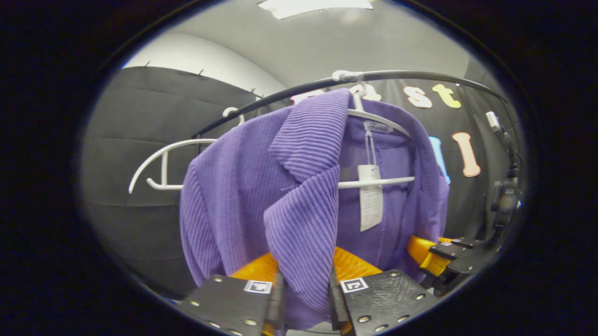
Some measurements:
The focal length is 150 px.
- viewer distance to the purple ribbed jacket at (243, 186): 126 millimeters
- depth of the spot at (388, 242): 180 millimeters
- camera depth of the spot at (249, 261): 110 millimeters
- distance the spot at (264, 84) to the purple ribbed jacket at (243, 186): 2460 millimeters
- the spot at (236, 187) camera depth: 121 millimeters
